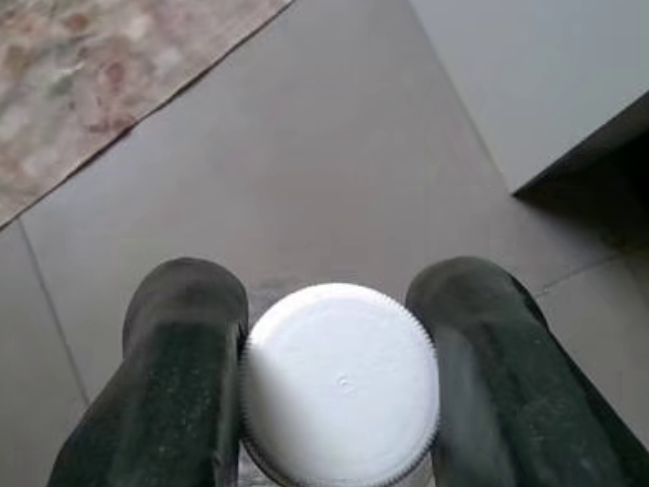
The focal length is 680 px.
Input: Give me the direct distance from the surface at <262, 204> to the white ribbed screw cap at <338, 391>.
Output: About 649 millimeters.
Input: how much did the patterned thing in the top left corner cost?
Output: Can't tell its price from a photo.
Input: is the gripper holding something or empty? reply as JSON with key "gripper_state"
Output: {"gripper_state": "holding something"}
Input: Tell me the distance from the camera to the white ribbed screw cap at <338, 391>.
Output: The white ribbed screw cap at <338, 391> sits about 84 millimeters away.
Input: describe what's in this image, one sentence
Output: Two dark gripper fingers hold a round white ribbed lid above a grey tiled floor, with a patterned fabric or rug at the upper left and a pale panel at the upper right.
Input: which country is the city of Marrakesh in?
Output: Morocco
